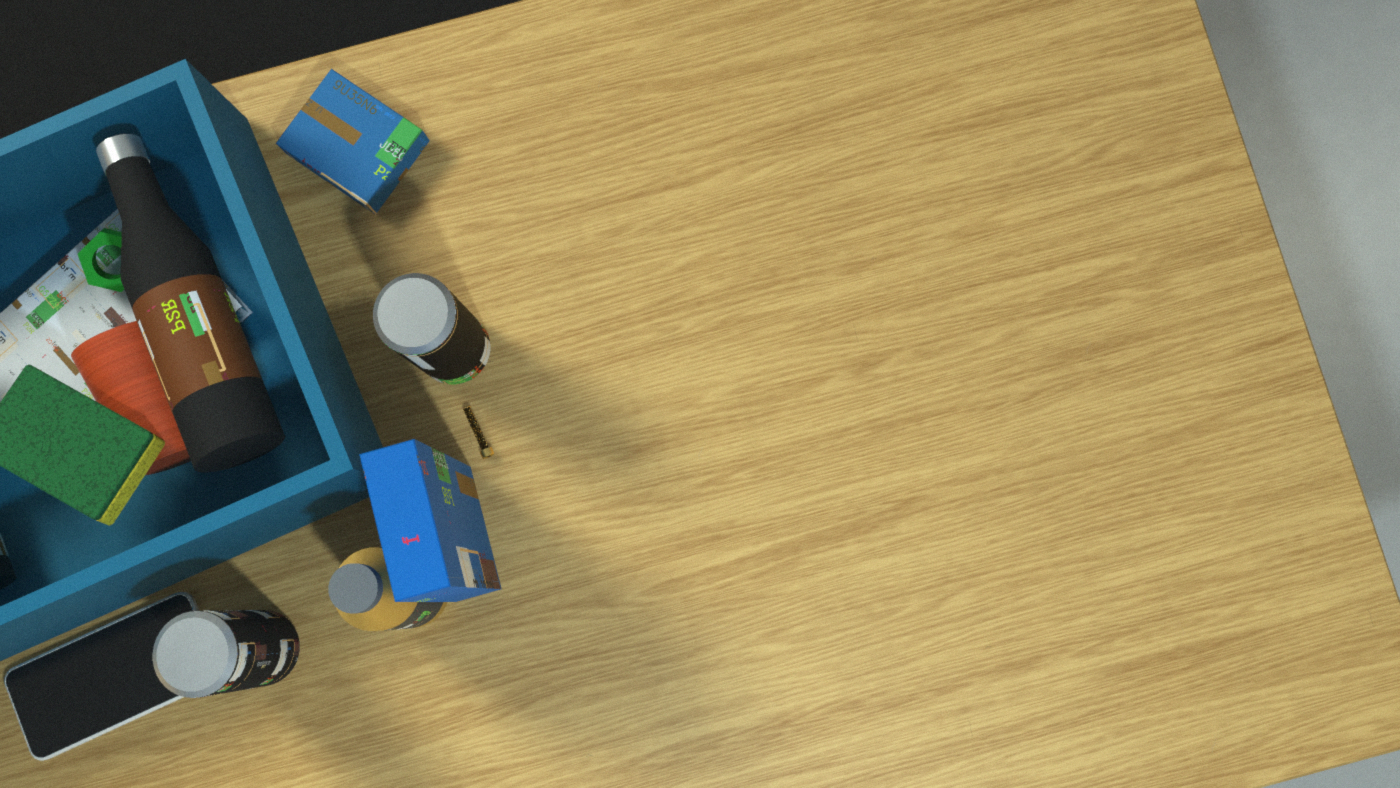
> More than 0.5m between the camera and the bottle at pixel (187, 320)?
yes
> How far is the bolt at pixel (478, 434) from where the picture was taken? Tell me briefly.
Approximately 1.027m.
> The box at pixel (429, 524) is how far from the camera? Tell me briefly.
The box at pixel (429, 524) sits about 0.848m away.
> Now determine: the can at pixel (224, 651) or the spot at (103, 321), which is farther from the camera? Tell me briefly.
The spot at (103, 321) is further.
